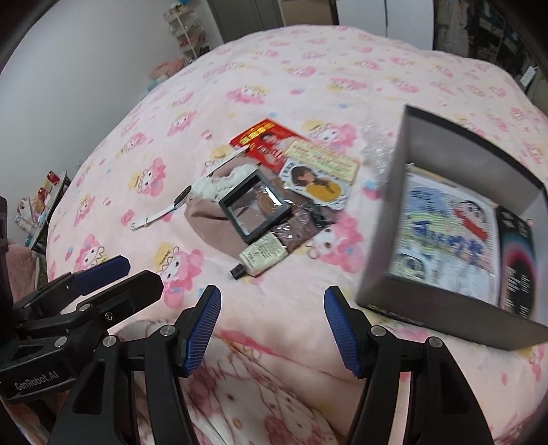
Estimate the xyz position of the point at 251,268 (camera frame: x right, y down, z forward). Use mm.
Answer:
(-23, 39, 232)

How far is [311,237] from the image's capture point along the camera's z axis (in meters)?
0.241

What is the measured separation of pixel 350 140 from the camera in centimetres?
30.0

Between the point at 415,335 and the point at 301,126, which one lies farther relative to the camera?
the point at 301,126

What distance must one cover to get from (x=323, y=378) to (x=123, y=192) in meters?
0.448

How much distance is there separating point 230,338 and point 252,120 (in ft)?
1.155

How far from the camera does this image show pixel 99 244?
28.9 cm

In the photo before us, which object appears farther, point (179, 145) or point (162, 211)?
point (179, 145)

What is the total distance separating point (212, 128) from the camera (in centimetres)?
35.8

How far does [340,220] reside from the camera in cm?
24.5

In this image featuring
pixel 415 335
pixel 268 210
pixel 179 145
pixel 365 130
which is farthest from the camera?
pixel 179 145

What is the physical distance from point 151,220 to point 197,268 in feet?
0.437

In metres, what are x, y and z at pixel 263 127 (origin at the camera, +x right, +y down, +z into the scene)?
(-0.013, -0.186, 0.336)

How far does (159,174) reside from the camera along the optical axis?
0.339 m

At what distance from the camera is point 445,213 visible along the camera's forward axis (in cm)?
18.5

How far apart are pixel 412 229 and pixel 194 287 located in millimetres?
254

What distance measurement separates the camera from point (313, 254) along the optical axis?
0.761ft
